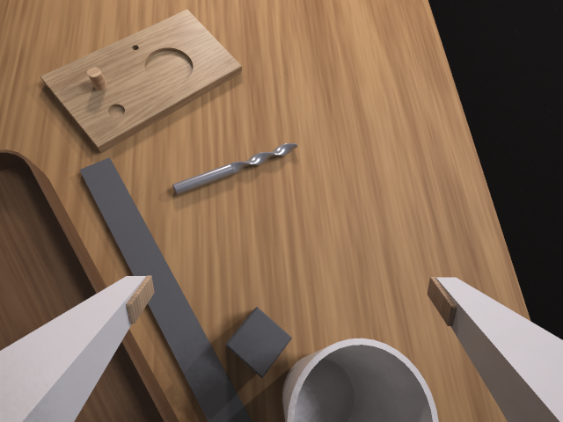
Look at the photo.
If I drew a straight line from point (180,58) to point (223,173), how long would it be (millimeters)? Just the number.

118

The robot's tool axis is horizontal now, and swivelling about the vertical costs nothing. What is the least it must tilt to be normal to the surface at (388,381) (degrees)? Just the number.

8

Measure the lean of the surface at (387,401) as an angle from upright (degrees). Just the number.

8

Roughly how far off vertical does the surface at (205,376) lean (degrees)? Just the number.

90

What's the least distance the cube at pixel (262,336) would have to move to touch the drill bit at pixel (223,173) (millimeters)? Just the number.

100

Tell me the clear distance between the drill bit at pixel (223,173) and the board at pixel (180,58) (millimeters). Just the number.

56

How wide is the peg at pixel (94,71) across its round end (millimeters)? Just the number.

10

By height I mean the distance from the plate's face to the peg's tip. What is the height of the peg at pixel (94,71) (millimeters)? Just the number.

15

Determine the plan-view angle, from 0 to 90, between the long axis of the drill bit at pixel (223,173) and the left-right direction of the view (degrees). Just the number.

27

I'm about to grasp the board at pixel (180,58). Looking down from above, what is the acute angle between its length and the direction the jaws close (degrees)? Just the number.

42

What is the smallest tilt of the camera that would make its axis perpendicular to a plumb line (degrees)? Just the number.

68

